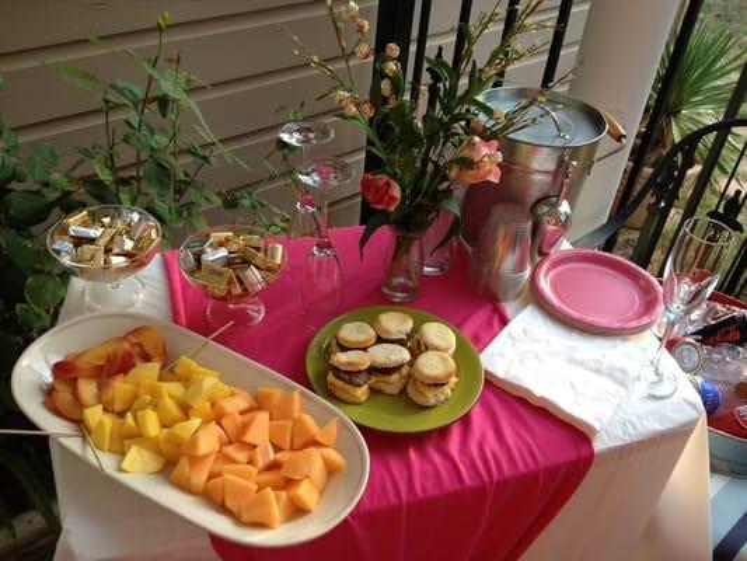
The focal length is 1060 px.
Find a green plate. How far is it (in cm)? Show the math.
Position in the image: (401, 403)
Edge pixels: (306, 361), (477, 397)
Size in pixels = √((477 - 306)² + (397 - 361)²) = 175 px
Physical size ≈ 19.9 cm
Depth = focal length · physical size / size in pixels = 1060 · 19.9 / 175 = 120.5 cm
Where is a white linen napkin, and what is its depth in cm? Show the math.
Position in the image: (566, 368)
Edge pixels: (482, 351), (638, 382)
Size in pixels = √((638 - 482)² + (382 - 351)²) = 159 px
Physical size ≈ 19.4 cm
Depth = focal length · physical size / size in pixels = 1060 · 19.4 / 159 = 129.3 cm
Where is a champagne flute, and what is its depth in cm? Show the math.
Position in the image: (687, 286)
Edge pixels: (650, 396), (711, 219)
Size in pixels = √((711 - 650)² + (396 - 219)²) = 187 px
Physical size ≈ 22.9 cm
Depth = focal length · physical size / size in pixels = 1060 · 22.9 / 187 = 129.8 cm
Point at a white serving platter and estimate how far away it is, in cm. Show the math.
Position in the image: (160, 484)
Edge pixels: (25, 349), (353, 504)
Size in pixels = √((353 - 25)² + (504 - 349)²) = 363 px
Physical size ≈ 38.5 cm
Depth = focal length · physical size / size in pixels = 1060 · 38.5 / 363 = 112.4 cm
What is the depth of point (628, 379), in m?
1.290
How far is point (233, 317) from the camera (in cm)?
131.3
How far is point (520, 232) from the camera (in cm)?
132.8
